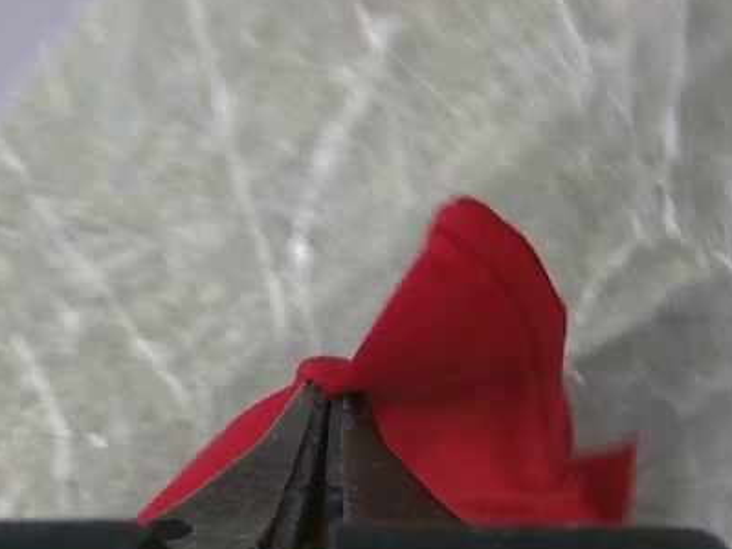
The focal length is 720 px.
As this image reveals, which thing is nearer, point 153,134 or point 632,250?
point 632,250

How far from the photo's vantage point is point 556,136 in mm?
382

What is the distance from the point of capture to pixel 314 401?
5.02 inches

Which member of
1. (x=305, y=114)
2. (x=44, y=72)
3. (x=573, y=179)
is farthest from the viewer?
(x=44, y=72)

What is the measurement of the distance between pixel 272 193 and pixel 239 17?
0.12 m

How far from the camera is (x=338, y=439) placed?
106 millimetres

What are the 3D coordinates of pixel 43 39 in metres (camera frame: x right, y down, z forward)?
(-0.254, -0.184, 0.569)

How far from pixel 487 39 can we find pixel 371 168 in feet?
0.32

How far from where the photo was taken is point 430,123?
41.6 centimetres

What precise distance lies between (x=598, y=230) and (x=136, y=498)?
0.38 m

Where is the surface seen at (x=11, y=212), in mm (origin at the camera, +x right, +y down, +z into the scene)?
(-293, -51, 592)

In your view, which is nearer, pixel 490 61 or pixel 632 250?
pixel 632 250

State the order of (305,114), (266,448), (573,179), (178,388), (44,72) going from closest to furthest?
(266,448) → (573,179) → (305,114) → (178,388) → (44,72)

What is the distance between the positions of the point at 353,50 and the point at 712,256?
0.771 feet

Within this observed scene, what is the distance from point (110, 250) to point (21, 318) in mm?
118

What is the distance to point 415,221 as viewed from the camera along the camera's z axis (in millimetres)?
420

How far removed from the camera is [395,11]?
0.43m

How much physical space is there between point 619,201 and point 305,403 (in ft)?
0.93

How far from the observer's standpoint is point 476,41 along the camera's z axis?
404mm

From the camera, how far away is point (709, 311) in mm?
346

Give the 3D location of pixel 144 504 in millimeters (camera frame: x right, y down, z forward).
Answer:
(-163, 168, 519)

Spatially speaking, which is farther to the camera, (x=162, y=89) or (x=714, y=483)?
(x=162, y=89)

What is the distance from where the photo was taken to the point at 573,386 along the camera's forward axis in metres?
0.38
